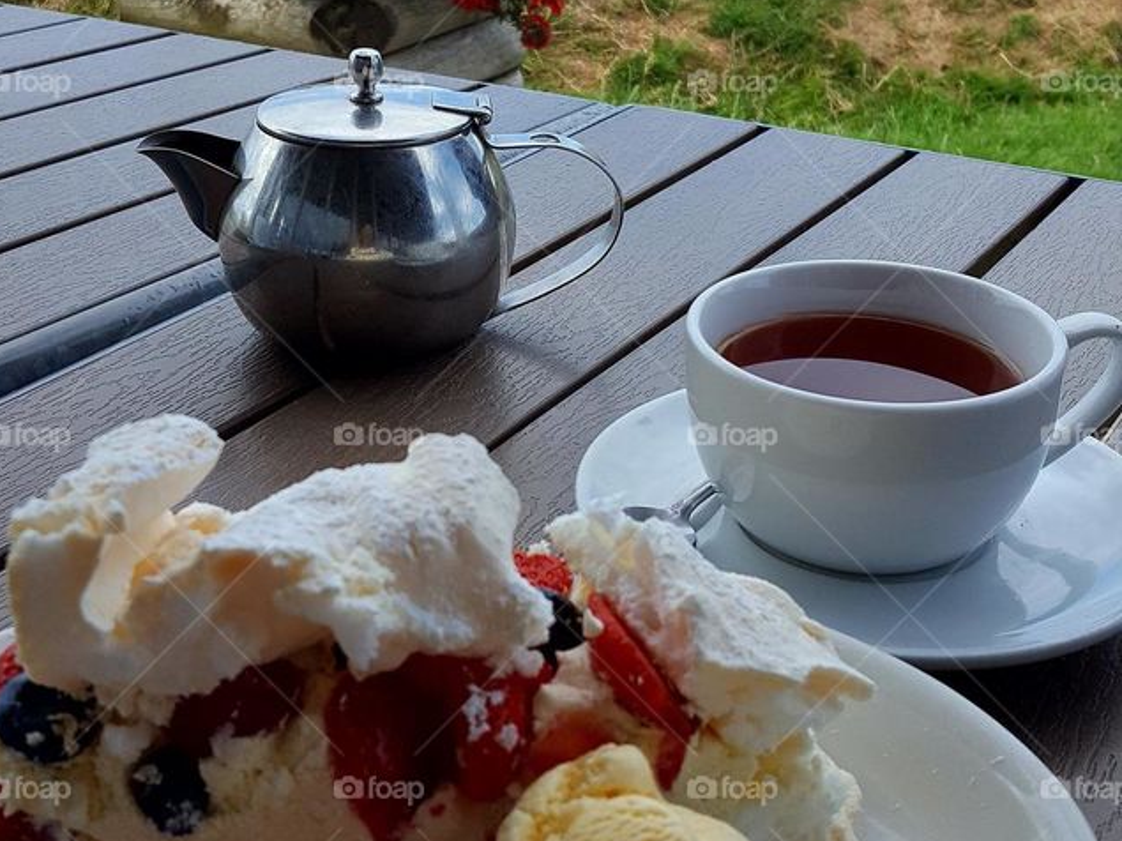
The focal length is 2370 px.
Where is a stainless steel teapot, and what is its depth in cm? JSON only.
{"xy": [370, 212], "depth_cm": 73.8}
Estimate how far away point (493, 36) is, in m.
2.075
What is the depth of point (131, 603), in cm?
50.2
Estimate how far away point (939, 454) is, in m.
0.613
